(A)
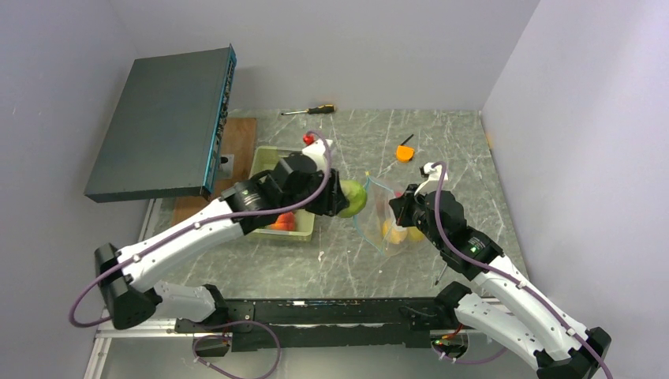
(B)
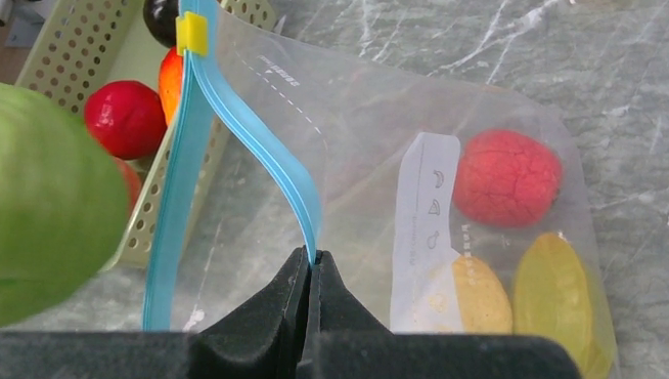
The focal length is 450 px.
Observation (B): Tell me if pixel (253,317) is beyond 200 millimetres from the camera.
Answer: no
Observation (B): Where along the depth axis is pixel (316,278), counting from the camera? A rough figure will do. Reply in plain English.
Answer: The z-distance from the camera to pixel (316,278) is 112 millimetres.
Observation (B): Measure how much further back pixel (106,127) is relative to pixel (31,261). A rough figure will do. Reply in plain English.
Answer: From the camera, pixel (106,127) is more distant than pixel (31,261) by 263 millimetres.
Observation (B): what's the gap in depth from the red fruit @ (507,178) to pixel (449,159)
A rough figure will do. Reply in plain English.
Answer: Seen from the camera, pixel (449,159) lies further off than the red fruit @ (507,178) by about 45 millimetres.
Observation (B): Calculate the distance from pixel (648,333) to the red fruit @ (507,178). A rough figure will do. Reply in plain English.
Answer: A string stretched from pixel (648,333) to the red fruit @ (507,178) would measure 131 millimetres.
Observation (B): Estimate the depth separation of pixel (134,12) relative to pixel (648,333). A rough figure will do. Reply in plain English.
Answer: Measured from the camera, pixel (134,12) sits behind pixel (648,333) by 238 millimetres.
